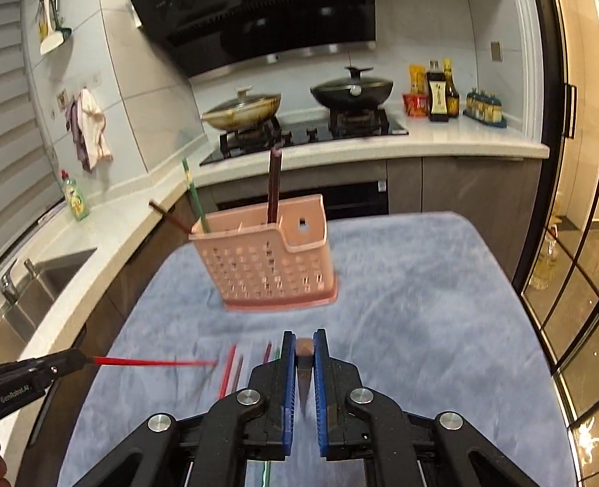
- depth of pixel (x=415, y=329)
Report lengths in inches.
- About 13.7 in.
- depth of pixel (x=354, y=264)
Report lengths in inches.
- About 19.1 in.
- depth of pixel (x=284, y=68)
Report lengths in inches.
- About 47.6 in.
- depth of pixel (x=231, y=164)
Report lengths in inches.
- About 36.7 in.
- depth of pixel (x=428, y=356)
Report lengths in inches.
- About 12.2 in.
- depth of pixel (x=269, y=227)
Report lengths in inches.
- About 13.9 in.
